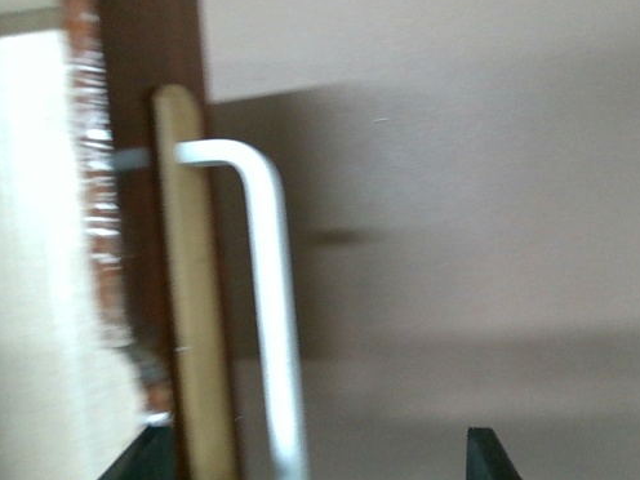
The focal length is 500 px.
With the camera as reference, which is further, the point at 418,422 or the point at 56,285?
the point at 418,422

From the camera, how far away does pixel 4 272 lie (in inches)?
10.11

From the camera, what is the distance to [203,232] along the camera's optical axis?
17.9 cm

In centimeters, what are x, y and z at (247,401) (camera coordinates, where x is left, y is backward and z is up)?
(4.8, -33.3, -10.7)

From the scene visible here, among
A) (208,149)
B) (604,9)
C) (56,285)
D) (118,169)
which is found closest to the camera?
(118,169)

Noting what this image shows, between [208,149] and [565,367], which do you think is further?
[565,367]

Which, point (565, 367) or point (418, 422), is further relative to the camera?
point (418, 422)

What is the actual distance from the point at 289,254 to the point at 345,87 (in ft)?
0.362

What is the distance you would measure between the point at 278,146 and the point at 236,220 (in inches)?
2.15

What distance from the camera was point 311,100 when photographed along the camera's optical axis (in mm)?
316

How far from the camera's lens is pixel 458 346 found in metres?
0.300

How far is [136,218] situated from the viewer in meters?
0.159

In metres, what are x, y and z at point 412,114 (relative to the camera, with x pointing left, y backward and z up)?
(-0.056, -0.301, 0.076)

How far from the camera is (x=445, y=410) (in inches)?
11.92

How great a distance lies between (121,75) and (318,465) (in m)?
0.264

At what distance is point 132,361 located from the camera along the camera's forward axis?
15.5 cm

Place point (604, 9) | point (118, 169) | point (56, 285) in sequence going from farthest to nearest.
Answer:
point (604, 9), point (56, 285), point (118, 169)

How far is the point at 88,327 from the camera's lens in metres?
0.248

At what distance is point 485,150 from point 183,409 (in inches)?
8.65

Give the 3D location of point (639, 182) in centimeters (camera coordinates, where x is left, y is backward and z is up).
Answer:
(-18.1, -27.2, 3.3)

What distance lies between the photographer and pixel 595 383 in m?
0.281

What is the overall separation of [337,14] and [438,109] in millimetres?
86

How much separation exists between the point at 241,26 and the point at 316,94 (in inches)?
2.64
